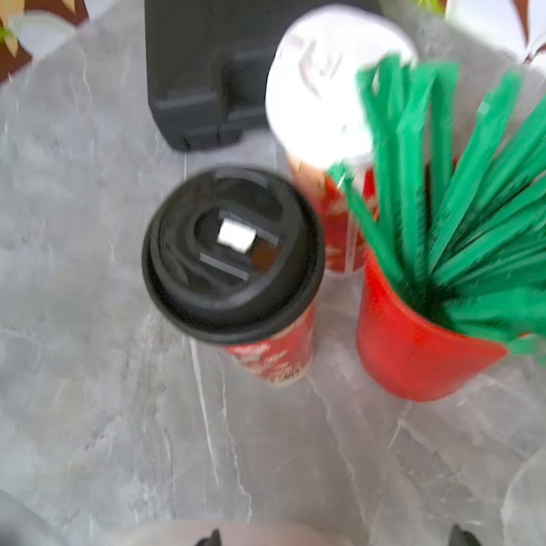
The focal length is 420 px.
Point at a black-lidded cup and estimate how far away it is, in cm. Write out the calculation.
Position in the image: (234, 254)
Edges: (158, 209), (312, 302)
Span in pixels = sqrt((312 - 158)^2 + (302 - 209)^2) = 180 px
Actual span ≈ 8.3 cm
Distance from the camera = focal length * actual span / span in pixels = 420 * 8.3 / 180 = 19.4 cm
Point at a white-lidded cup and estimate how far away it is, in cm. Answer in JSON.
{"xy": [341, 38], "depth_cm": 23.2}
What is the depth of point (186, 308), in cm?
18.9
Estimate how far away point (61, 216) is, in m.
0.41
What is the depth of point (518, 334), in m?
0.18
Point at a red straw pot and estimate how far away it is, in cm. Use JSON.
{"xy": [423, 360], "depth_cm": 24.7}
